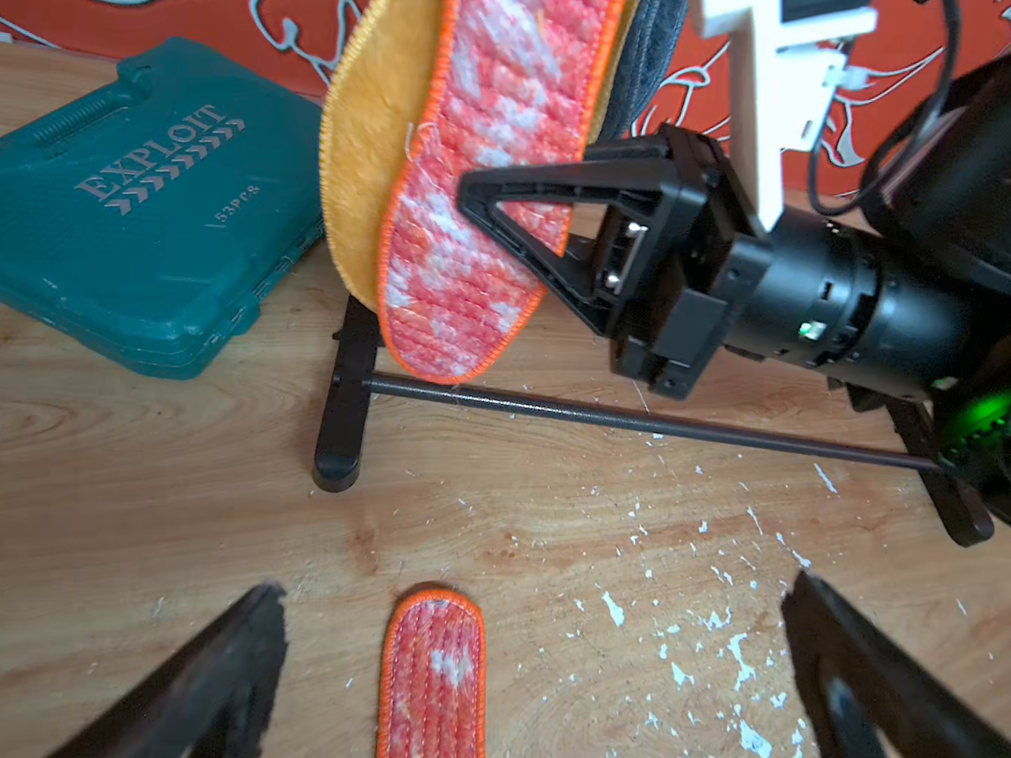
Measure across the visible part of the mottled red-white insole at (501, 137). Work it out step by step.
True size ≈ 5.8 cm
Edges: (424, 115), (578, 159)
Size in pixels = √((578 − 424)² + (159 − 115)²) = 160 px
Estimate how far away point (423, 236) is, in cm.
19.6
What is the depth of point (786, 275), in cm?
16.7
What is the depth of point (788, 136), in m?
0.152
